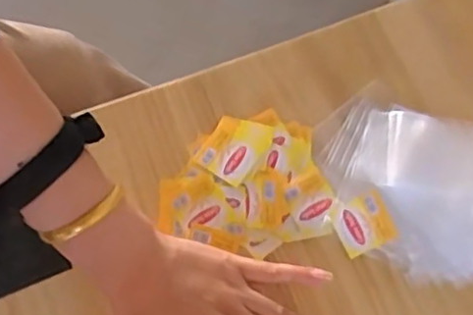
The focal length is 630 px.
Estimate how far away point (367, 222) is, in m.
0.48
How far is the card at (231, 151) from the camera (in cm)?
51.0
